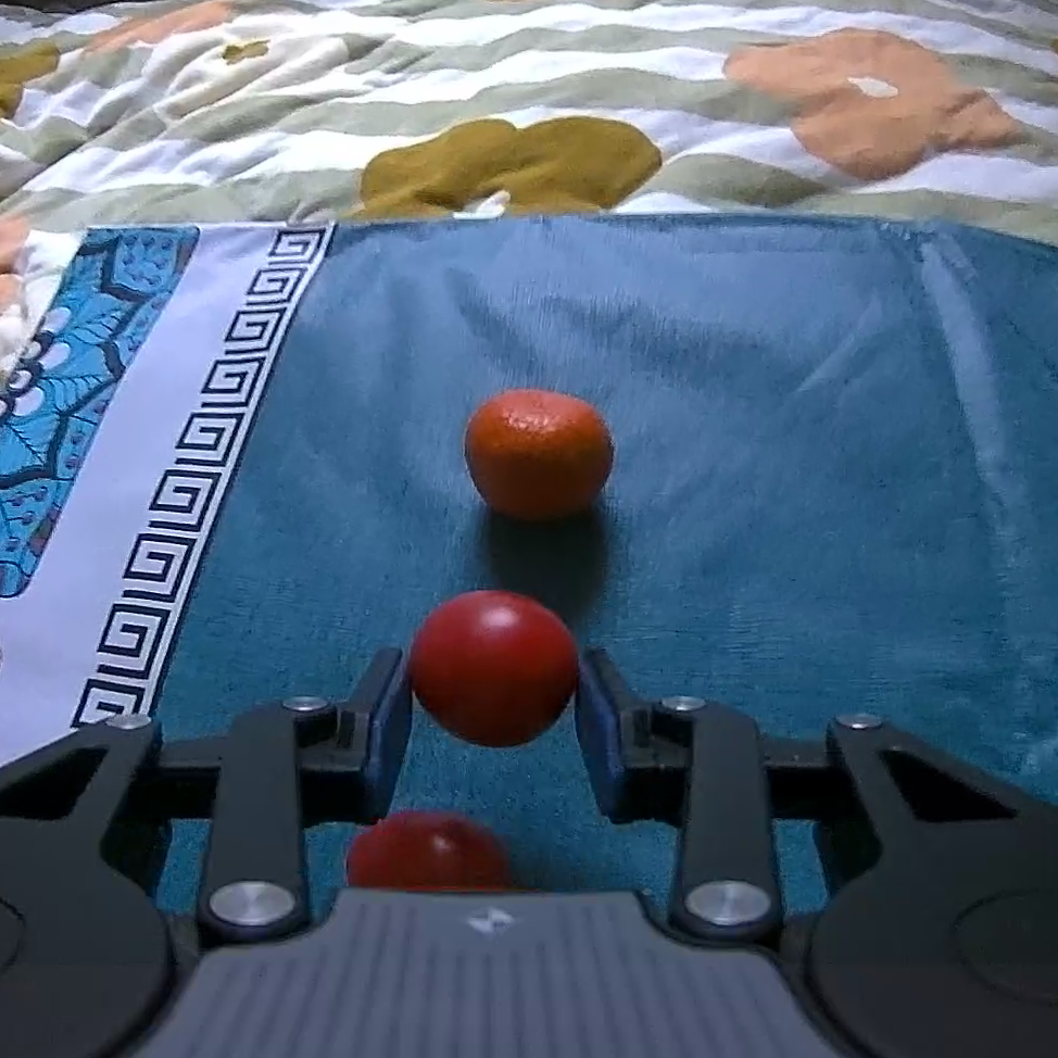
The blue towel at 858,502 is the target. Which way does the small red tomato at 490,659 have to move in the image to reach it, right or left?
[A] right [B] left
[A]

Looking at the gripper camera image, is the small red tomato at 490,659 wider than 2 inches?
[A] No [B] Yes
[A]

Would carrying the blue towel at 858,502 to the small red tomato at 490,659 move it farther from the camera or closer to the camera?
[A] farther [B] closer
[B]

